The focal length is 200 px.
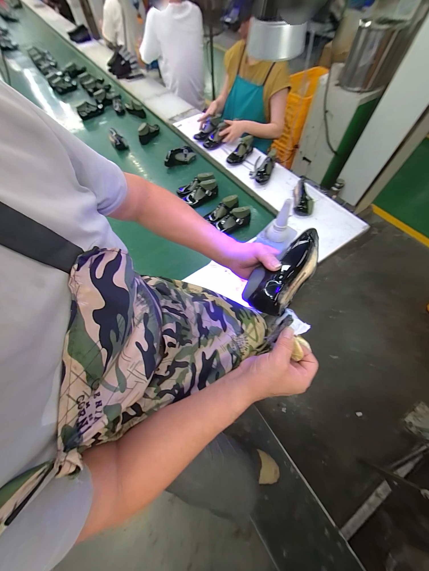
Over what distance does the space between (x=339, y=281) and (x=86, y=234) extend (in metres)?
1.776

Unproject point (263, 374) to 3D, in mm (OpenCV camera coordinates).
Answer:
(68, 124, 273)

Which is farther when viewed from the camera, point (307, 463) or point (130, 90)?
point (130, 90)

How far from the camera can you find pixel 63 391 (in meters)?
0.178

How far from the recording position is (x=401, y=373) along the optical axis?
126.0 cm

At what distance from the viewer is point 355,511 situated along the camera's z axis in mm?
942

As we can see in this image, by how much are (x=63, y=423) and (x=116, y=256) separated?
17.9 centimetres

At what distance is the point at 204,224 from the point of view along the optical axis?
16.16 inches

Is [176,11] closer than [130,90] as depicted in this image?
Yes

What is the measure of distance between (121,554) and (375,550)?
3.768ft

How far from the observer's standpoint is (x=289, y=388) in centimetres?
27.7

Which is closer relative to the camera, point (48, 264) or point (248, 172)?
point (48, 264)

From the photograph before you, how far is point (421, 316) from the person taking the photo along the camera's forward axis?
1422 mm

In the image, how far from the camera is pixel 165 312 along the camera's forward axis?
443 mm

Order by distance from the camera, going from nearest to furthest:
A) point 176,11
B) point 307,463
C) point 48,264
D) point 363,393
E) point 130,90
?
point 48,264 → point 307,463 → point 363,393 → point 176,11 → point 130,90

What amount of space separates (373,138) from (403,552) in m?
2.246

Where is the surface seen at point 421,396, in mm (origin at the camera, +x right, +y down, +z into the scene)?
(1257, 675, 1188)

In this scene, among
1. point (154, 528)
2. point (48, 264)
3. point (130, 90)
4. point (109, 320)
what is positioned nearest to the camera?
point (48, 264)

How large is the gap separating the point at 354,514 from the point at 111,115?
2.932m

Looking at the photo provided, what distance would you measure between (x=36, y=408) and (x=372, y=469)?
1.537 metres

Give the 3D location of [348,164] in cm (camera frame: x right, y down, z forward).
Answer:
(103.8, -94.3, 151.6)

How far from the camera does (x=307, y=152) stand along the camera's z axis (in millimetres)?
1633

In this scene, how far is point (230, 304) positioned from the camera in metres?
0.592
